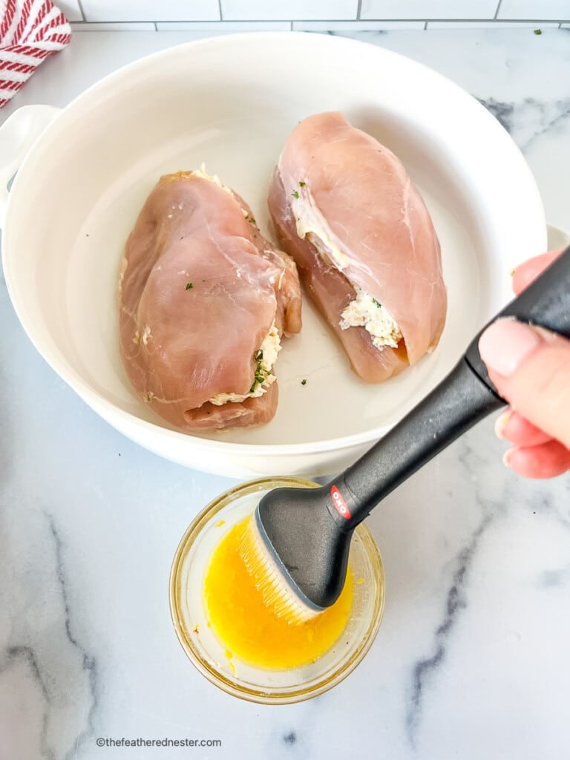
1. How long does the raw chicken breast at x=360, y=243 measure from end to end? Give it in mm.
approx. 149 millimeters
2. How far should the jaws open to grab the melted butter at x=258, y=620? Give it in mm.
approx. 70 millimeters
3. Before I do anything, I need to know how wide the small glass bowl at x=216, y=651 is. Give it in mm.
approx. 106 millimeters
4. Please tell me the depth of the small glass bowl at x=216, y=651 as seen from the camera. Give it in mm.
approx. 495 millimeters
